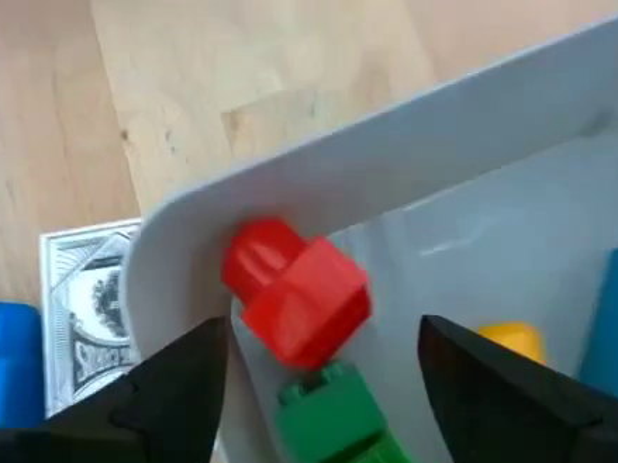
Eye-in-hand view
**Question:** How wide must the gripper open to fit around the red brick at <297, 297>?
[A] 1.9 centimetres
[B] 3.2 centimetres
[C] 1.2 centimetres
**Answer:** B

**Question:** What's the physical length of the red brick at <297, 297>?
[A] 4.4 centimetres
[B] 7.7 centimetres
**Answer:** A

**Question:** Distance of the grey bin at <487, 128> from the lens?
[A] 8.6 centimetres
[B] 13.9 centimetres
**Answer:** B

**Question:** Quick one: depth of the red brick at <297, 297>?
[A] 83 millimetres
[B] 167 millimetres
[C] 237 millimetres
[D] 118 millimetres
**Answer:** D

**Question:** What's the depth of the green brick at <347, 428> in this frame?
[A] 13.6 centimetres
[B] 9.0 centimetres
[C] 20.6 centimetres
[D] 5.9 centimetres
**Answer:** A

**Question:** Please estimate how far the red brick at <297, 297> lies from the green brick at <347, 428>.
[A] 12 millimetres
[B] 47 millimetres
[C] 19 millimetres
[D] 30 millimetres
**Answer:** B

